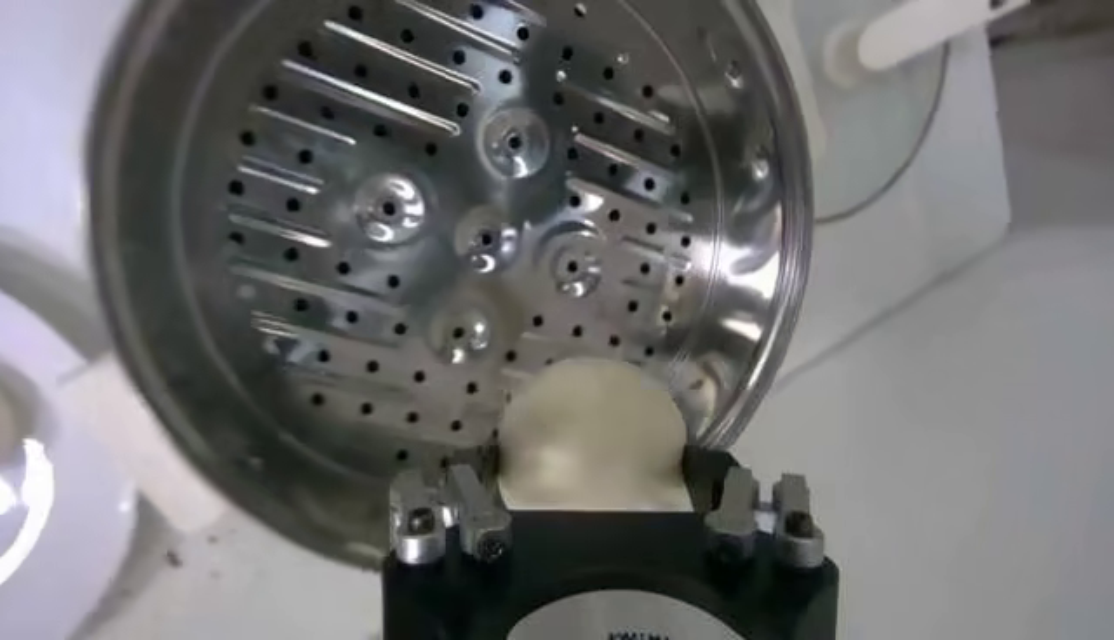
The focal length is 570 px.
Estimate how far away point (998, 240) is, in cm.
63.5
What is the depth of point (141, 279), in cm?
21.3
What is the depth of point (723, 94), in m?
0.295
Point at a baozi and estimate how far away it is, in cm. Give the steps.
Position in the image: (585, 435)
Endpoints: (498, 434), (686, 434)
Span in the image = 686 - 498 = 188 px
Actual span: about 7.6 cm
Depth = focal length * actual span / span in the image = 570 * 7.6 / 188 = 23.0 cm
